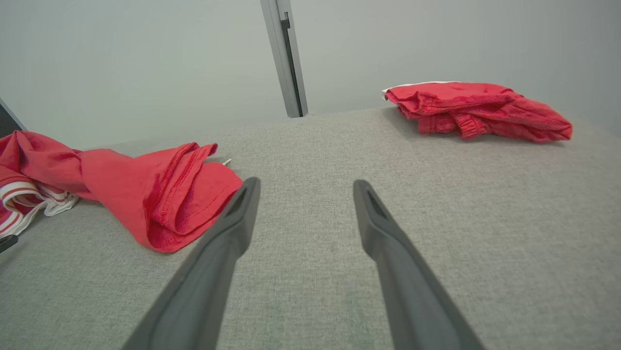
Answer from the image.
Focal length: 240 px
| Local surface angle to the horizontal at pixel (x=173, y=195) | 11 deg |
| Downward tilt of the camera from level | 38 deg |
